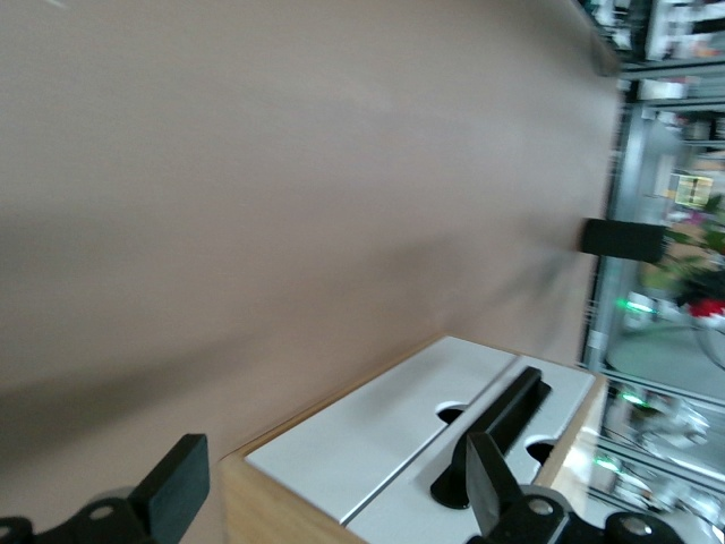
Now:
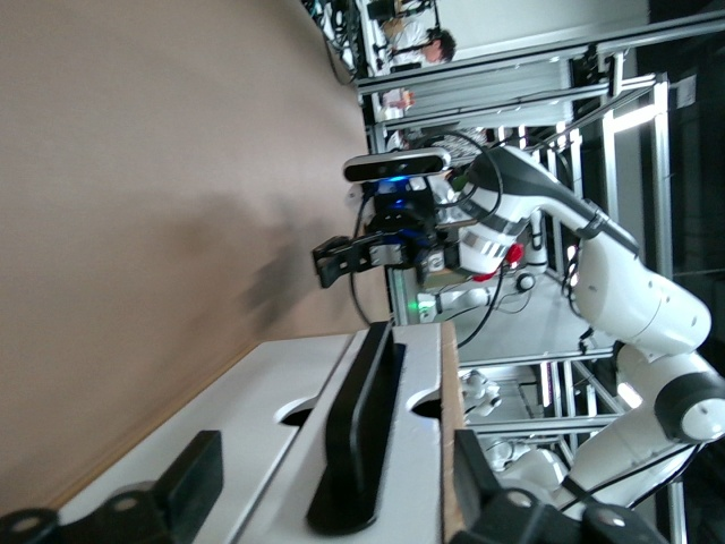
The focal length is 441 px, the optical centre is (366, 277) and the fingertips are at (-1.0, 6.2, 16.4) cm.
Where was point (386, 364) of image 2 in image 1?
[527, 400]
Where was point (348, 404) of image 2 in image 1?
[485, 422]
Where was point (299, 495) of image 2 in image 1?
[432, 471]
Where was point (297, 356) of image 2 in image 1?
[466, 360]
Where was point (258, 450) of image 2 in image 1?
[419, 427]
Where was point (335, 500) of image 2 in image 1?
[450, 484]
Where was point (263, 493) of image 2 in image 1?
[414, 458]
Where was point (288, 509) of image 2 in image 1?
[424, 475]
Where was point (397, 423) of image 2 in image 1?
[511, 452]
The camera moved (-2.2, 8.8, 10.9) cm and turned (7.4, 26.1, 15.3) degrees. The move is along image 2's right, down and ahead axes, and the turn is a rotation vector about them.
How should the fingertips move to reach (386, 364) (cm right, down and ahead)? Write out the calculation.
Same point in image 1: (527, 400)
Lens distortion: small
Without the rotation = (527, 400) rotated by (-7.4, -26.1, -15.3) degrees = (357, 433)
Parallax in y = 433 − 364 = 69 px
Pixels from centre = 433 − 277 = 156 px
Depth = (focal length × move down − pixels from centre × move ahead) / parallax = (441 × 8.8 − 156 × 10.9) / 69 = (3880.8 − 1700.4) / 69 = 2180.4 / 69 = 31.6 cm
Right of the camera = (x − centre x) × depth / focal length = (386 − 366) × 31.6 / 441 = 1.4 cm
Down from the camera = (y − centre y) × depth / focal length = (364 − 277) × 31.6 / 441 = 6.2 cm
From the fingertips = (right, down, depth) − fingertips = (1.4, 6.2, 31.6) − (-1.0, 6.2, 16.4) = (2.4, 0.0, 15.2) cm
Would the fingertips close on that exact spot? no
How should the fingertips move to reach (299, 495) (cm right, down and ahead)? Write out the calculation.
Same point in image 1: (432, 471)
Lens distortion: small
Without the rotation = (432, 471) rotated by (-7.4, -26.1, -15.3) degrees = (289, 547)
Parallax in y = 547 − 495 = 52 px
Pixels from centre = 547 − 277 = 270 px
Depth = (focal length × move down − pixels from centre × move ahead) / parallax = (441 × 8.8 − 270 × 10.9) / 52 = (3880.8 − 2943) / 52 = 937.8 / 52 = 18.0 cm
Right of the camera ≈ -2.8 cm
Down from the camera ≈ 9.0 cm
From the fingertips = (right, down, depth) − fingertips = (-2.8, 9.0, 18.0) − (-1.0, 6.2, 16.4) = (-1.8, 2.8, 1.6) cm
Would the fingertips close on that exact spot? no
